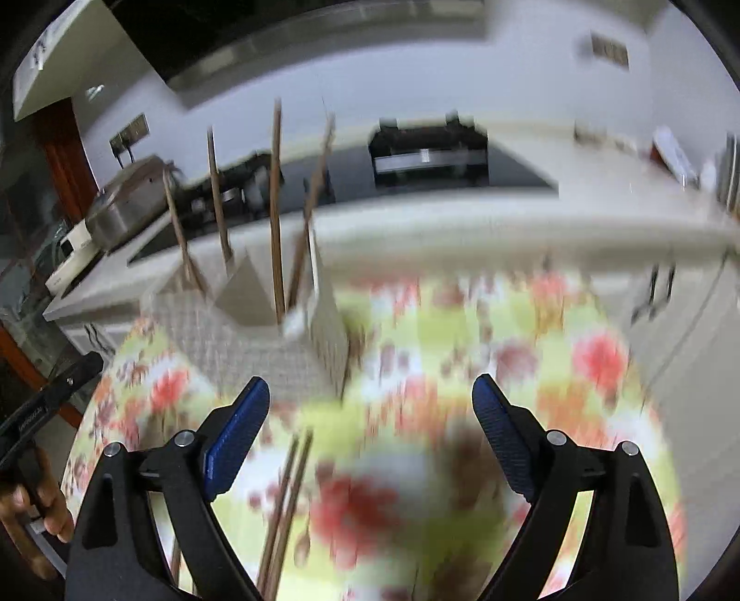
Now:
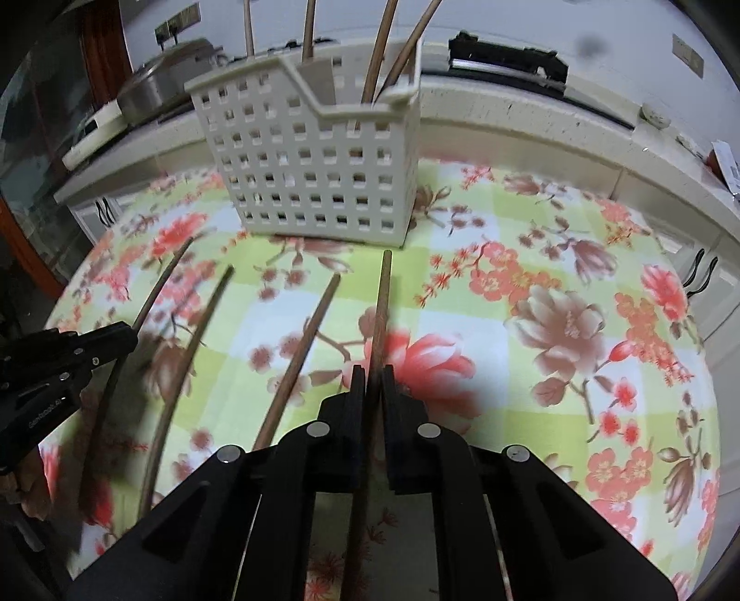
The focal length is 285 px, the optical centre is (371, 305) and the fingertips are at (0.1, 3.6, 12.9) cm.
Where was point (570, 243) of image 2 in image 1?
[492, 352]
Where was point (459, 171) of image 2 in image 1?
[389, 301]
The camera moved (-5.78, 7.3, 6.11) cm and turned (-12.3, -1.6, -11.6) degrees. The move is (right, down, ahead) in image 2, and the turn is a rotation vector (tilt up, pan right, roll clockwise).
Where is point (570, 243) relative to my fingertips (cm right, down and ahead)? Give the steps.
In image 1: (492, 352)
Lens distortion: too large to triangulate
Depth ≈ 20.9 cm
Right of the camera ≈ 18.0 cm
Down from the camera ≈ -5.7 cm
From the fingertips = (right, down, depth) - fingertips = (18.0, -5.7, 20.9) - (0.1, 3.6, 12.9) = (17.9, -9.3, 8.0) cm
Between the fingers? no
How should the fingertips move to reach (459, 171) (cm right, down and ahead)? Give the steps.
In image 1: (389, 301)
Lens distortion: too large to triangulate
Depth ≈ 28.3 cm
Right of the camera ≈ 9.9 cm
Down from the camera ≈ -15.0 cm
From the fingertips = (right, down, depth) - fingertips = (9.9, -15.0, 28.3) - (0.1, 3.6, 12.9) = (9.8, -18.6, 15.4) cm
Between the fingers? no
